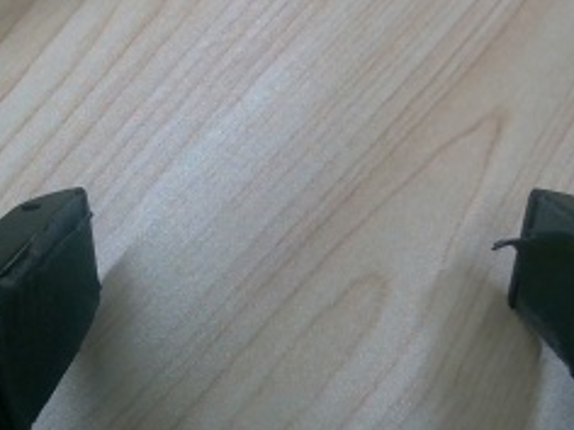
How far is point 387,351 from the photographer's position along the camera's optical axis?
97 millimetres

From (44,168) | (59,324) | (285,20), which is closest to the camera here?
(59,324)

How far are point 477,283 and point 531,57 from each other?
2.42 inches

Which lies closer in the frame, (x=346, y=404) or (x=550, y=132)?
(x=346, y=404)

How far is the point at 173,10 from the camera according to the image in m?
0.132

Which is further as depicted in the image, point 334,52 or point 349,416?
point 334,52

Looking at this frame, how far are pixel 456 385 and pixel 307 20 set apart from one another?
91mm

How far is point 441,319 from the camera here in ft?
0.329

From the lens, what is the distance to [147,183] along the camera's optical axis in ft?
0.362

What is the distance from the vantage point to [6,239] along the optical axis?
7.2 centimetres

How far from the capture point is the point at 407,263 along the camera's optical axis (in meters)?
0.105

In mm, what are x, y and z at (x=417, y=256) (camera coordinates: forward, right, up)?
(106, 26, -8)

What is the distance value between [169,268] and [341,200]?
0.038 metres

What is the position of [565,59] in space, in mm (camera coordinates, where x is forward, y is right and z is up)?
(130, 67, 37)

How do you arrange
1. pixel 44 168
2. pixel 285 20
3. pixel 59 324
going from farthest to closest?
1. pixel 285 20
2. pixel 44 168
3. pixel 59 324

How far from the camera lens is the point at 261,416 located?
9.1cm

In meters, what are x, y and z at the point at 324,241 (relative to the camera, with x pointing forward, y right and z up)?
(0.106, 0.007, -0.005)

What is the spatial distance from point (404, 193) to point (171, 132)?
5.2cm

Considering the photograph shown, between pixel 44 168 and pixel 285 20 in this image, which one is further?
pixel 285 20

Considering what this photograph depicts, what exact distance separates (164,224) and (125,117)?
0.029 m

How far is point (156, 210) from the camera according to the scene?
108 millimetres

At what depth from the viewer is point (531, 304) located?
0.095 metres

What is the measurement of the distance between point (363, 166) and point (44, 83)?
7.6cm
